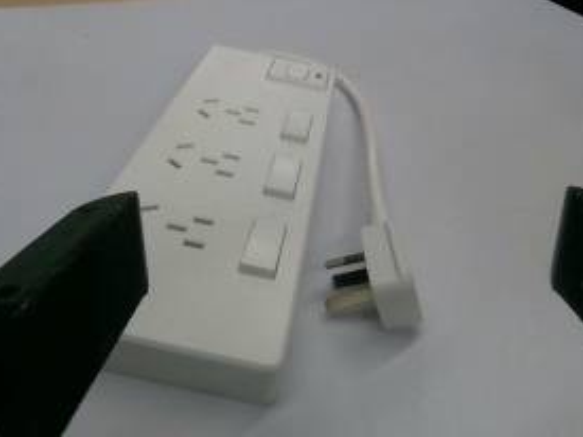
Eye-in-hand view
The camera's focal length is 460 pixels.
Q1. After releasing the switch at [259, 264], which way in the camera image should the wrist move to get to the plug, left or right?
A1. right

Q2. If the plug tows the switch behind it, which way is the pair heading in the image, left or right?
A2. right

